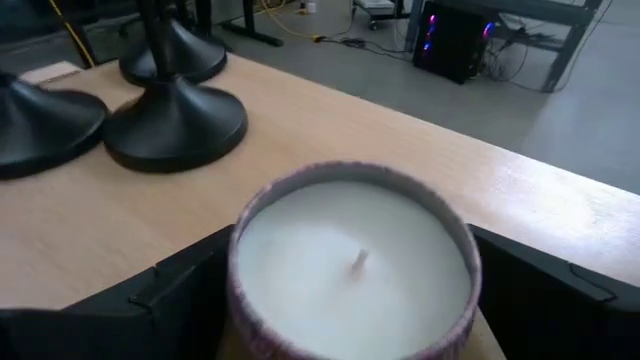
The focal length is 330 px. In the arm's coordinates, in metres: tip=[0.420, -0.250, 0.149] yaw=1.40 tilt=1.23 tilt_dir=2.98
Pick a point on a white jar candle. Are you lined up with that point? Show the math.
White jar candle: at (349, 261)
Going straight down, the gripper lands at: (358, 236)
Error right in the picture ~ -0.004 m
Error up in the picture ~ -0.022 m
Picture right, in the arm's axes = (cos(yaw), sin(yaw)) = (cos(1.40), sin(1.40)) = (0.170, 0.985)
Picture up, in the arm's axes = (-sin(yaw), cos(yaw)) = (-0.985, 0.170)
Move = error right * picture right + error up * picture up = -0.004 * (0.170, 0.985) + (-0.022) * (-0.985, 0.170) = (0.021, -0.008) m
Target = tip + move = (0.420, -0.250) + (0.021, -0.008) = (0.441, -0.258) m
Distance to move = sqrt(0.021**2 + (-0.008)**2) = 0.022 m
Lined up (within 0.02 m)? 0.022 >= 0.02, so no
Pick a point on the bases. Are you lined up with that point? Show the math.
Bases: at (176, 126)
Going straight down, the gripper lands at: (358, 236)
Error right in the picture ~ -0.080 m
Error up in the picture ~ 0.057 m
Picture right, in the arm's axes = (cos(yaw), sin(yaw)) = (cos(1.40), sin(1.40)) = (0.170, 0.985)
Picture up, in the arm's axes = (-sin(yaw), cos(yaw)) = (-0.985, 0.170)
Move = error right * picture right + error up * picture up = -0.080 * (0.170, 0.985) + 0.057 * (-0.985, 0.170) = (-0.070, -0.069) m
Target = tip + move = (0.420, -0.250) + (-0.070, -0.069) = (0.350, -0.319) m
Distance to move = sqrt((-0.070)**2 + (-0.069)**2) = 0.098 m
Lined up (within 0.02 m)? 0.098 >= 0.02, so no
